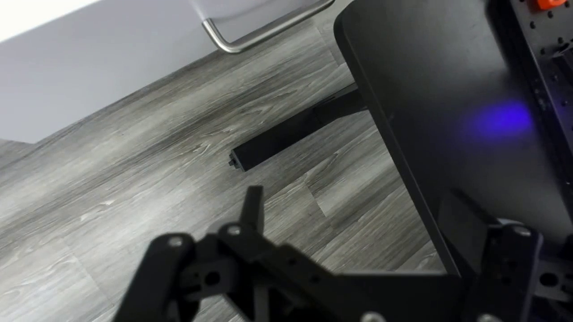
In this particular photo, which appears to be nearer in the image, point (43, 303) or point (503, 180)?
point (503, 180)

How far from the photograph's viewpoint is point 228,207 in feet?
3.152

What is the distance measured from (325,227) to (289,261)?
99.6cm

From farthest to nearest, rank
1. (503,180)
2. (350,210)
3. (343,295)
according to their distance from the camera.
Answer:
(350,210), (503,180), (343,295)

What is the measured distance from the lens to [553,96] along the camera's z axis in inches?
11.54

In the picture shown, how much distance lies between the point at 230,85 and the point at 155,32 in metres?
0.794

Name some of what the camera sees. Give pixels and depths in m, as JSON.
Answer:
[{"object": "black tabletop", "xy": [416, 89], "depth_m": 0.262}]

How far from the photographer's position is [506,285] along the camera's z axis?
82 mm

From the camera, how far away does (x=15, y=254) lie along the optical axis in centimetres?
78.1

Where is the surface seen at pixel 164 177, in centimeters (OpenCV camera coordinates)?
(-34.2, 4.2, 90.6)

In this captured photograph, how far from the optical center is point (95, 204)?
84.4cm

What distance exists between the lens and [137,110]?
2.930ft

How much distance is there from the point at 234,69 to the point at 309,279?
0.962 meters

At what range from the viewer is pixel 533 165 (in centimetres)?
30.0

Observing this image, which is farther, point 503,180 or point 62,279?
point 62,279

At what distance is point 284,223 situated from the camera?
3.337ft

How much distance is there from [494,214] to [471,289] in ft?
0.825

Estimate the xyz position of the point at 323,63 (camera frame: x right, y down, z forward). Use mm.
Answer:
(113, -320, 1067)
